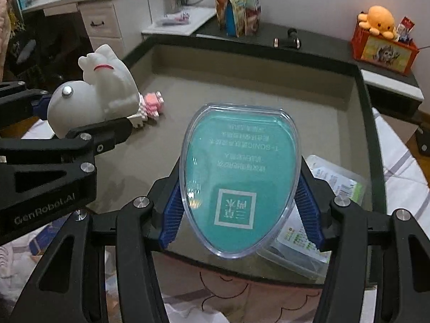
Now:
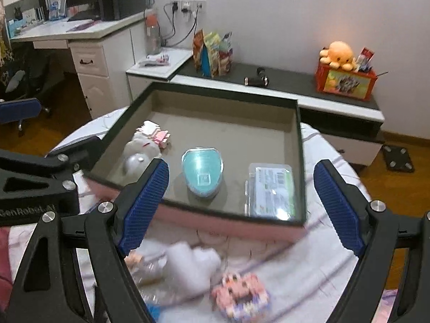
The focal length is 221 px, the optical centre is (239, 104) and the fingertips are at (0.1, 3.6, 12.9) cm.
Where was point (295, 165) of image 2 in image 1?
[360, 156]
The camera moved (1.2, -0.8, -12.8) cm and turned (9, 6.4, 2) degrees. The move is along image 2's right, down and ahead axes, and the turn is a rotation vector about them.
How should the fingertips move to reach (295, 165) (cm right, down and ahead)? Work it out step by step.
Same point in image 1: (360, 156)
Lens distortion: too large to triangulate
Depth ≈ 29.3 cm
Right of the camera ≈ 7.7 cm
Down from the camera ≈ 8.4 cm
From the fingertips = (right, down, depth) - fingertips = (7.7, 8.4, 29.3) - (0.1, 3.6, 12.9) = (7.6, 4.8, 16.4) cm
If I closed now, would that point be between the fingertips? no
